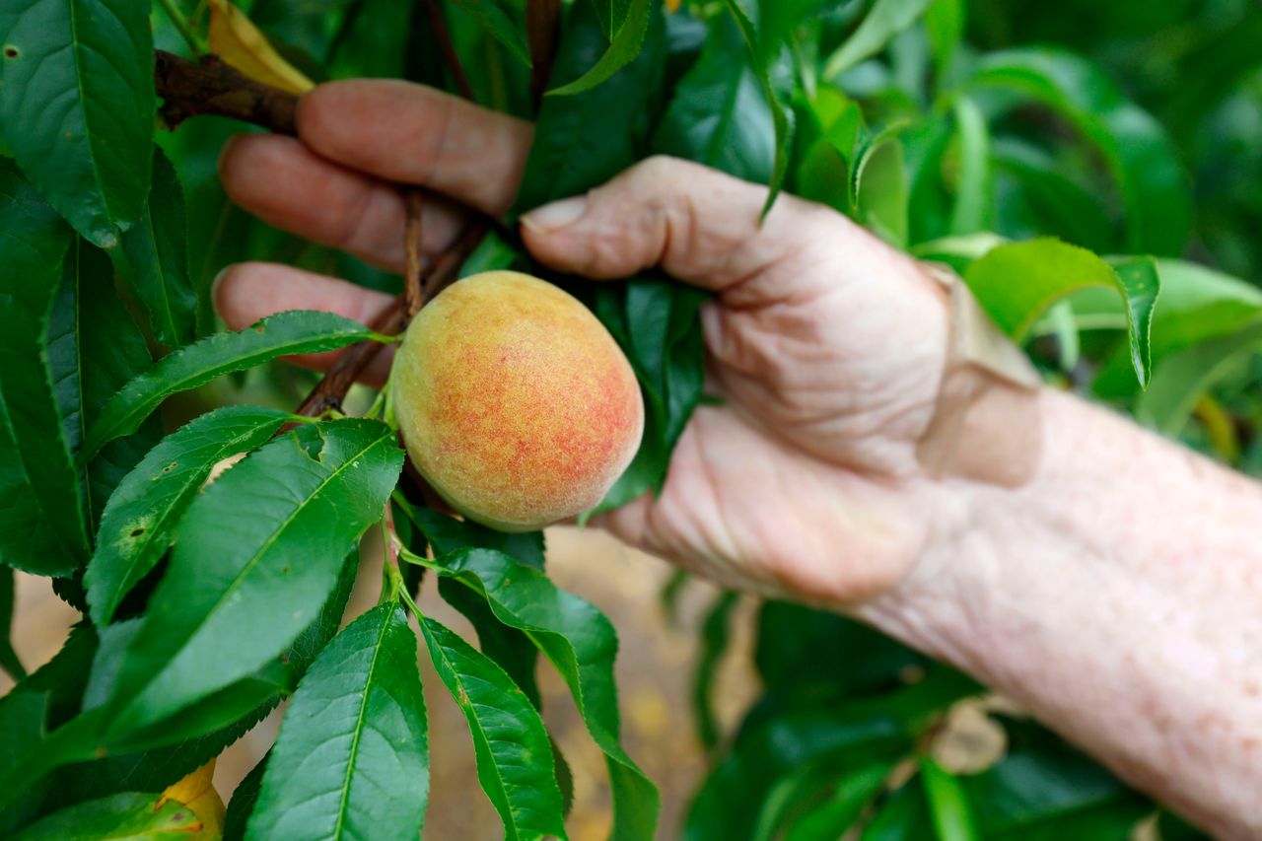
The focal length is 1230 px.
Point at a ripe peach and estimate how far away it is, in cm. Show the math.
Location: (515, 400)
Opposite edges: (442, 292), (589, 507)
Span in the image = √((589 - 442)² + (507 - 292)²) = 260 px
True span ≈ 6.9 cm
Distance from the camera = focal length × true span / span in the image = 1230 × 6.9 / 260 = 32.6 cm
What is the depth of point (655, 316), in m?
0.39
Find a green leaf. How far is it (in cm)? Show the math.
Location: (255, 563)
Opposite edges: (111, 737), (374, 422)
Span in the image = √((374 - 111)² + (737 - 422)²) = 410 px
True span ≈ 8.5 cm
Distance from the camera = focal length × true span / span in the image = 1230 × 8.5 / 410 = 25.5 cm
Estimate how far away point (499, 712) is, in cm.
29.1
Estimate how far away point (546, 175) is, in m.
0.38
